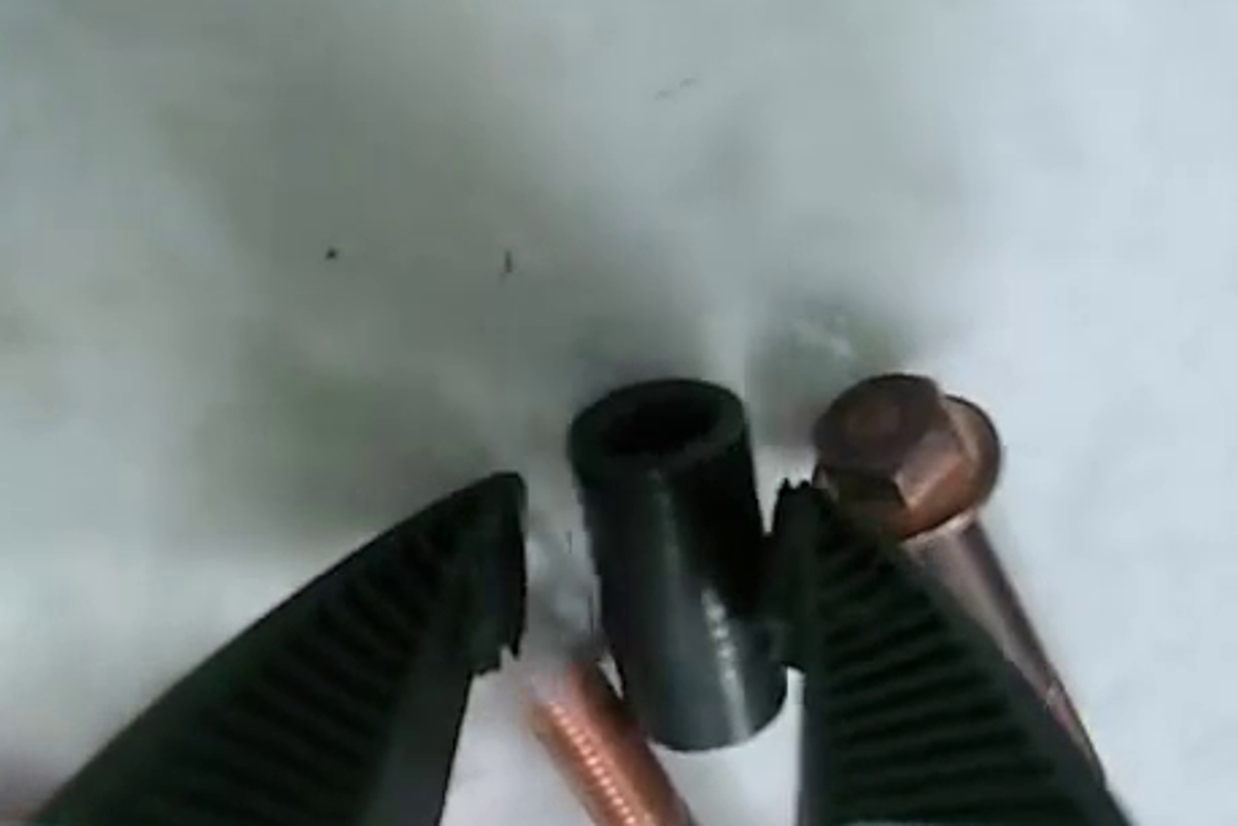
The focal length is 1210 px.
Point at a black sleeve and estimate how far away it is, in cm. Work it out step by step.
Location: (681, 568)
Endpoints: (649, 381), (715, 750)
Apparent size = √((715 − 649)² + (750 − 381)²) = 375 px
True size ≈ 3.6 cm
Depth = focal length × true size / apparent size = 1210 × 3.6 / 375 = 11.6 cm
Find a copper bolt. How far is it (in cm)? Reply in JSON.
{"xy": [902, 452], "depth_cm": 11.5}
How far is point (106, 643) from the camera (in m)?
0.106
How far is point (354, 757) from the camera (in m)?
0.088
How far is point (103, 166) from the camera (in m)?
0.094
